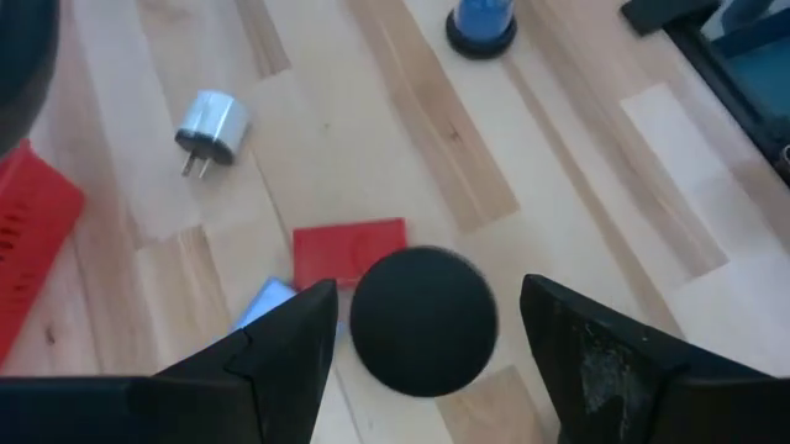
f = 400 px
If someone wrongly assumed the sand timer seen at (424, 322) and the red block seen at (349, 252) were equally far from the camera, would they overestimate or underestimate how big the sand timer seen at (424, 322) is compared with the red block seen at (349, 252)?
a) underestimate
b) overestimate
b) overestimate
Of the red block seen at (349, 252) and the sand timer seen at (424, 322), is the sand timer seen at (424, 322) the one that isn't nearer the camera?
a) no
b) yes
a) no
